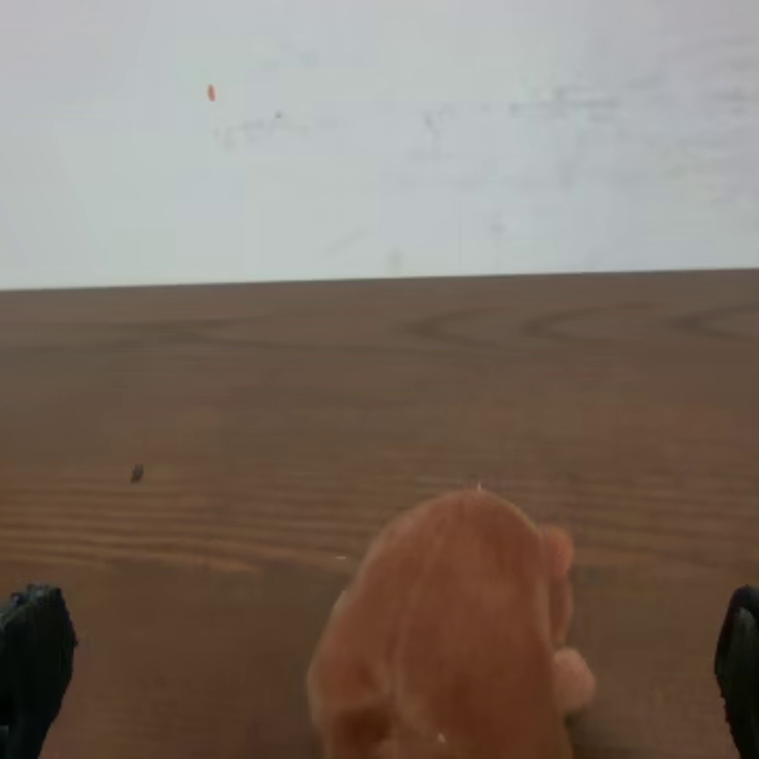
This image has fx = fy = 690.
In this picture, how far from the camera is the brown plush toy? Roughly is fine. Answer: 199mm
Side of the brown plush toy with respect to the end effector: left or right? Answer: right
